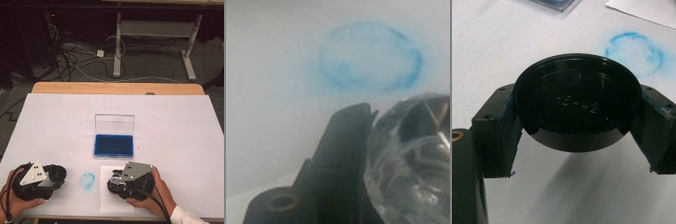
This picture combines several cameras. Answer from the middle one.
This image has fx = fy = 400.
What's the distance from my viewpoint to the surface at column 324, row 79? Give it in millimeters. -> 185 millimeters.
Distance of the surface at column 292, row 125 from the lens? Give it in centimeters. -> 17.1 centimeters.
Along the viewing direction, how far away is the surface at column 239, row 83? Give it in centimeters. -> 18.5 centimeters.
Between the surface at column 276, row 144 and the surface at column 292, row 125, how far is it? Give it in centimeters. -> 1.0 centimeters.
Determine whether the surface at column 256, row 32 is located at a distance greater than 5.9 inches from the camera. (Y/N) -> Y.
